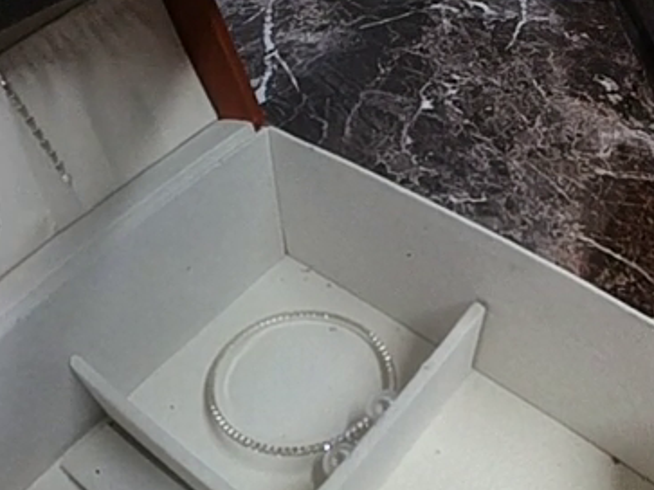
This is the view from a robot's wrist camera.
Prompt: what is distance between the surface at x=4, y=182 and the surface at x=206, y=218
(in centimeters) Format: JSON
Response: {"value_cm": 6.3}

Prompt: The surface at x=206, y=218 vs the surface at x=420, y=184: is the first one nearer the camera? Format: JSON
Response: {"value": true}

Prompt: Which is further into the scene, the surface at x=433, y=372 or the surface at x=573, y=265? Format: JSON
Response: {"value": "surface at x=573, y=265"}

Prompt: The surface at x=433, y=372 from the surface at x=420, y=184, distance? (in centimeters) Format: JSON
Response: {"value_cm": 11.7}

